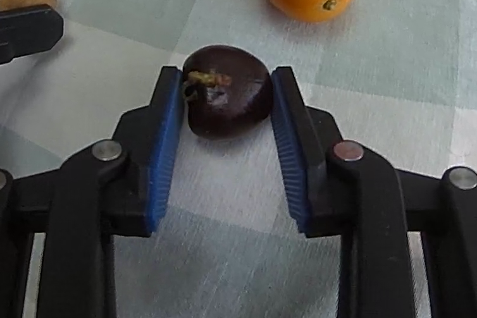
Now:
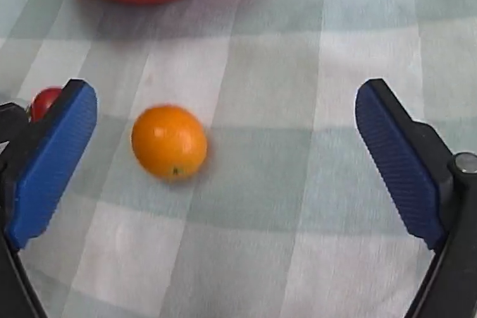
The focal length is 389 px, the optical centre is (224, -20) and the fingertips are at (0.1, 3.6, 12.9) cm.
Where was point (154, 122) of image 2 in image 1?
out of view
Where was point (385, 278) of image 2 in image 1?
out of view
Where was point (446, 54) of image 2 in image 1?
out of view
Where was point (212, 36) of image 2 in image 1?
out of view
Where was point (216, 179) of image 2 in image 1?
[356, 30]
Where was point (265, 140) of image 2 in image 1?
out of view
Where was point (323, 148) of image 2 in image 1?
[472, 12]
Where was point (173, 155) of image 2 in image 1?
out of view
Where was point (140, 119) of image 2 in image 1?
out of view
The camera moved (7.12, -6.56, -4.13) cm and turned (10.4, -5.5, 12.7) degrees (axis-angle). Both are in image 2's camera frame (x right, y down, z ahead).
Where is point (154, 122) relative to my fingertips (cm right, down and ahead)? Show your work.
In image 1: out of view, so can't triangulate
Depth by eye ≈ 16.8 cm
Right of the camera ≈ -3.2 cm
Down from the camera ≈ 6.5 cm
Offset = (right, down, depth) − fingertips = (-3.2, 6.5, 16.8) − (0.1, 3.6, 12.9) = (-3.3, 2.9, 3.9) cm
Would closing now pinch that exact spot? no
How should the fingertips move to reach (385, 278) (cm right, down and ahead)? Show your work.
In image 1: out of view, so can't triangulate
Depth by eye ≈ 11.1 cm
Right of the camera ≈ 6.4 cm
Down from the camera ≈ 11.9 cm
Offset = (right, down, depth) − fingertips = (6.4, 11.9, 11.1) − (0.1, 3.6, 12.9) = (6.3, 8.3, -1.8) cm
Would closing now pinch that exact spot? no
